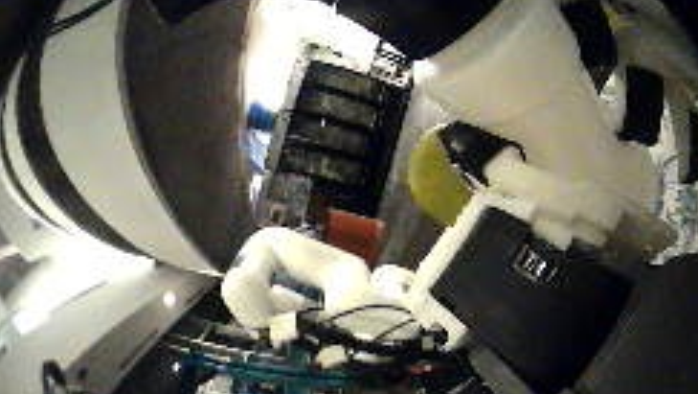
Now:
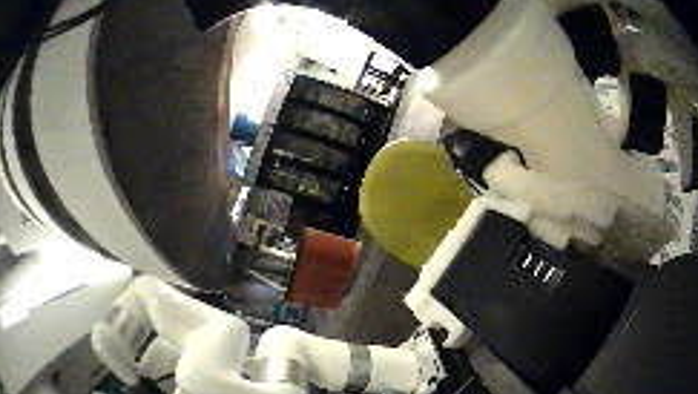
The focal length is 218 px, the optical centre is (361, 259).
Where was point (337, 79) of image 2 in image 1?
[351, 63]
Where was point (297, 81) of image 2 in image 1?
[312, 67]
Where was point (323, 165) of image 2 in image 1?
[342, 147]
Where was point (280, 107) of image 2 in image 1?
[296, 93]
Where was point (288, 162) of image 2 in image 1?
[307, 146]
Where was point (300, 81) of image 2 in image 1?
[314, 67]
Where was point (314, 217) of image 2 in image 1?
[335, 198]
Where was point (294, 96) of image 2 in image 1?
[309, 81]
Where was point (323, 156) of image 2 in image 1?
[341, 139]
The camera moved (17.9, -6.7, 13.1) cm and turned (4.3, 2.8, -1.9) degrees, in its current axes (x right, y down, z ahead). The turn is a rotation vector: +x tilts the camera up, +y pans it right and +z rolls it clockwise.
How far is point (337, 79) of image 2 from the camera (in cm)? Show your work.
Same point in image 1: (351, 63)
Lens distortion: too large to triangulate
Estimated depth ≈ 298.8 cm
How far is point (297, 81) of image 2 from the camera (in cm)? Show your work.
Same point in image 1: (312, 67)
Lens distortion: too large to triangulate
Estimated depth ≈ 274.7 cm
